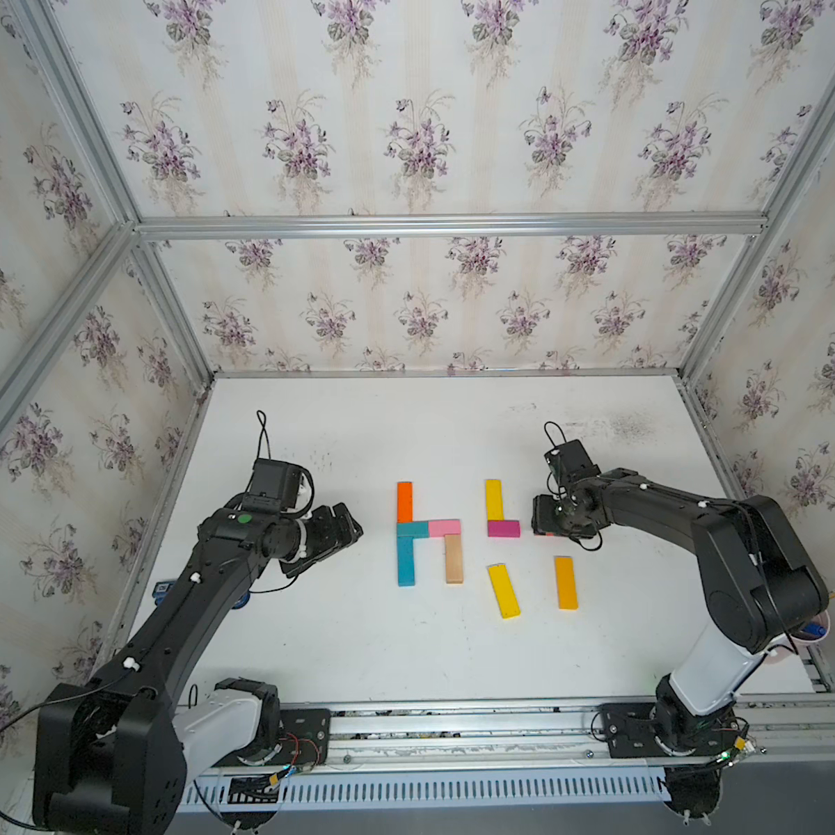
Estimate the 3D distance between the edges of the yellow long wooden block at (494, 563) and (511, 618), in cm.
9.6
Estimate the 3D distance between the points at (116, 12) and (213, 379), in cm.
70.6
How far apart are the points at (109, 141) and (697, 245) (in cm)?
109.6
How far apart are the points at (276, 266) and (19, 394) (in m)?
0.527
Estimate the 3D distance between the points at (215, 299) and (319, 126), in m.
0.440
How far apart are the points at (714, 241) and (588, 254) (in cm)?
24.8
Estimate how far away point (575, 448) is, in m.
0.796
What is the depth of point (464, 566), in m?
0.922
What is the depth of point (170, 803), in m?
0.425
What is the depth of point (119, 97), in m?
0.805
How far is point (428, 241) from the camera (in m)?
1.023
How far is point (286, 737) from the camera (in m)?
0.739
